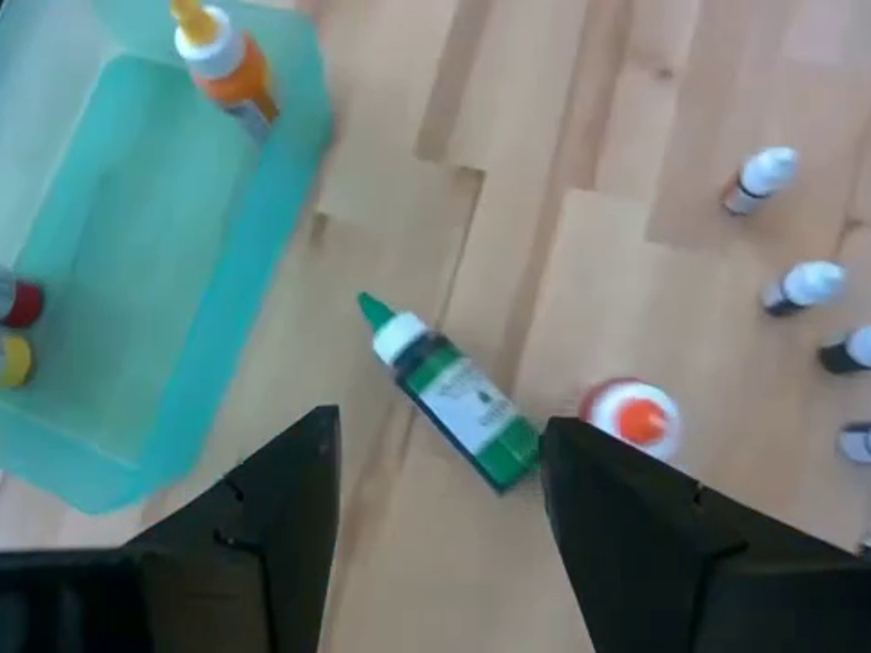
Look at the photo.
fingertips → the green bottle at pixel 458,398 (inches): 6.3
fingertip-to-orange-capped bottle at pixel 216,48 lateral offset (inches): left 3.4
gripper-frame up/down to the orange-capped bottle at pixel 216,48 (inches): up 3.3
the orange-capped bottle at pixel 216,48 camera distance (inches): 9.9
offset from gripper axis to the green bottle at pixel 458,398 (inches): right 0.7, down 2.6
